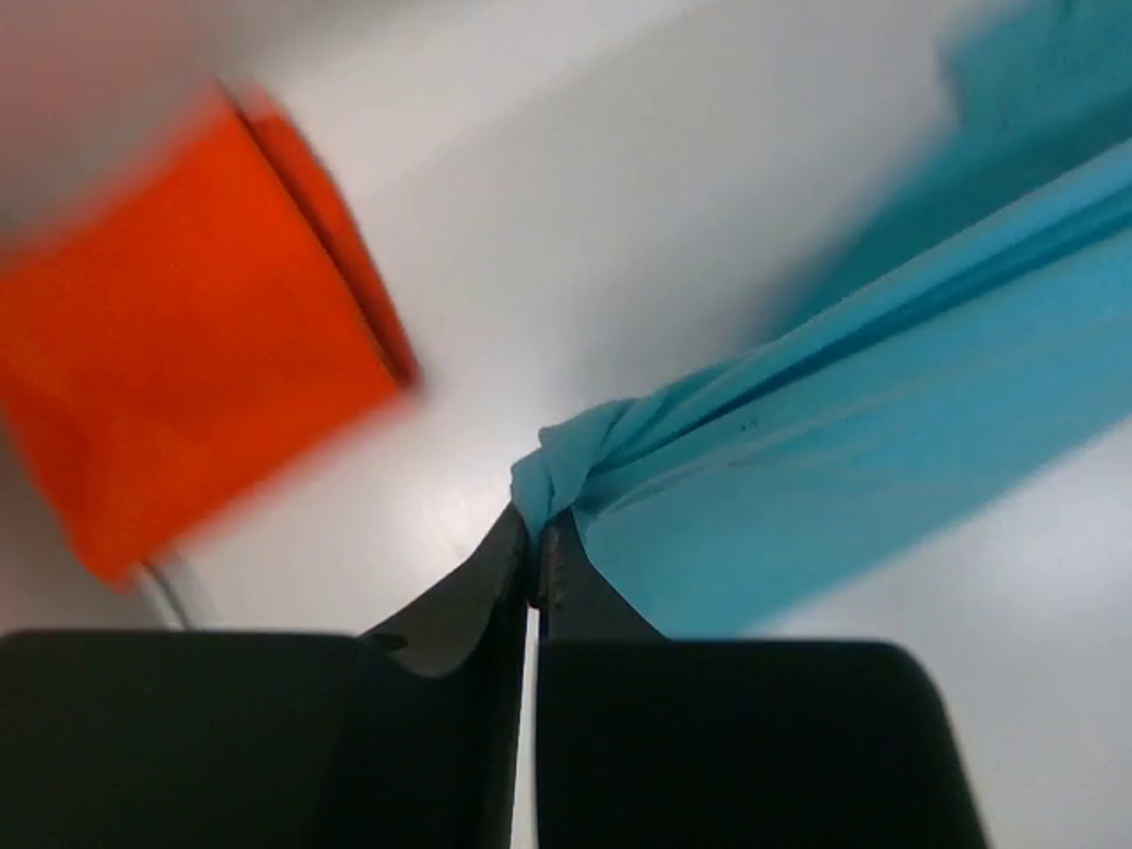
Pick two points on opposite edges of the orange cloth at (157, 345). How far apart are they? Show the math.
Physical span ≈ 22.7 cm
Endpoints: (15, 441), (348, 218)
Span in the image = √((348 − 15)² + (441 − 218)²) = 401 px
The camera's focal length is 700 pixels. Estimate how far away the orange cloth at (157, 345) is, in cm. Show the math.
Depth = focal length × physical span ÷ span in the image = 700 × 22.7 ÷ 401 = 39.6 cm
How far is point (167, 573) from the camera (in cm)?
43.6
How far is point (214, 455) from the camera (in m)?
0.379
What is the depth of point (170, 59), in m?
0.331
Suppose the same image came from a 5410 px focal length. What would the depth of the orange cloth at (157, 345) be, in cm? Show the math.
Depth = focal length × physical span ÷ span in the image = 5410 × 22.7 ÷ 401 = 306.3 cm
